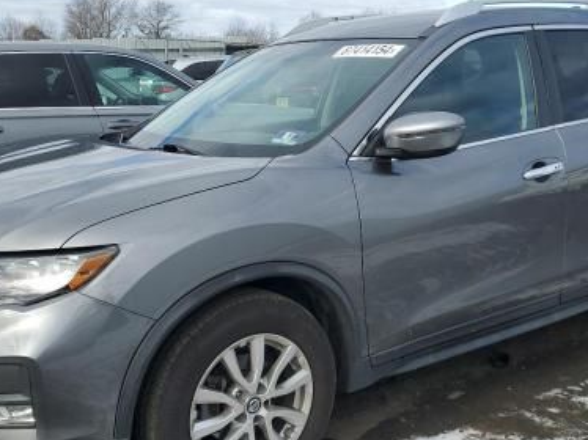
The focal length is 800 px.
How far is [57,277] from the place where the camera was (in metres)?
2.48

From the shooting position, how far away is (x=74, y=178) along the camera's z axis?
9.71 ft

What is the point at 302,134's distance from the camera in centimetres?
324

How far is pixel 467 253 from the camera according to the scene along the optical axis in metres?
3.37

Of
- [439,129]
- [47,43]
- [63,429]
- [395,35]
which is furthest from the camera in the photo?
[47,43]

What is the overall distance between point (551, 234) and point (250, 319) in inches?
66.3

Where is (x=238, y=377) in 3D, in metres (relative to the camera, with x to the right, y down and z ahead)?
(-0.20, 0.56, 2.78)

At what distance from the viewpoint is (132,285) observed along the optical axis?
8.25 feet

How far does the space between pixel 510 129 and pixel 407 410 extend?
1384 mm

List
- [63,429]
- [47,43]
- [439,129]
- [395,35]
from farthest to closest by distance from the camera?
1. [47,43]
2. [395,35]
3. [439,129]
4. [63,429]

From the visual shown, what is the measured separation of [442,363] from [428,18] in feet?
5.91

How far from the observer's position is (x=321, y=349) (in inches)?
117

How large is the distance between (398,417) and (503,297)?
73 cm

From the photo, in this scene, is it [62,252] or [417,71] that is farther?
[417,71]

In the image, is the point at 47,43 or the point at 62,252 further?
the point at 47,43

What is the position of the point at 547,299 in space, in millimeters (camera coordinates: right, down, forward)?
(1232, 385, 3812)

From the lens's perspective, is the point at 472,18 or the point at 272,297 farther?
the point at 472,18

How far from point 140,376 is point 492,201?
5.62 feet

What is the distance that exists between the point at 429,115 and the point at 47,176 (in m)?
1.46

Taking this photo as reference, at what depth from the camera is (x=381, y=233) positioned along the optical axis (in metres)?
3.08

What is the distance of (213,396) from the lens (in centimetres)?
273

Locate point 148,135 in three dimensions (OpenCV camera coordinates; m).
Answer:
(-0.67, -0.39, 3.74)

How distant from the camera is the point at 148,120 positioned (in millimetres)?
4064
